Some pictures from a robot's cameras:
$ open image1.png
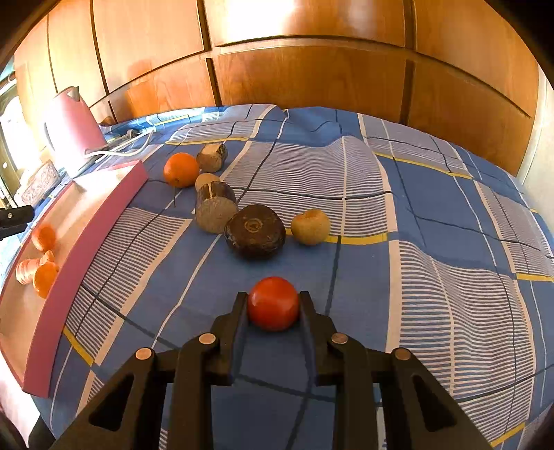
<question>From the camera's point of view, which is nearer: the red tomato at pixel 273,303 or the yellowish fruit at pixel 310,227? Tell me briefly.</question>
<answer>The red tomato is closer.</answer>
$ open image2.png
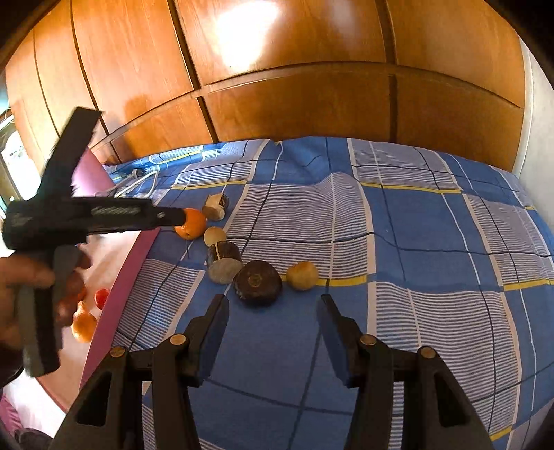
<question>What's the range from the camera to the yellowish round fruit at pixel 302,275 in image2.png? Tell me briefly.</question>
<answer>Around 17.2 centimeters.</answer>
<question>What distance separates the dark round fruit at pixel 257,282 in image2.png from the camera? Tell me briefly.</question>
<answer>I'd say 17.5 centimeters.</answer>
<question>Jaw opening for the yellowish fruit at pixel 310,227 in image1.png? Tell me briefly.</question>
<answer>I'd put it at 2.7 centimeters.</answer>
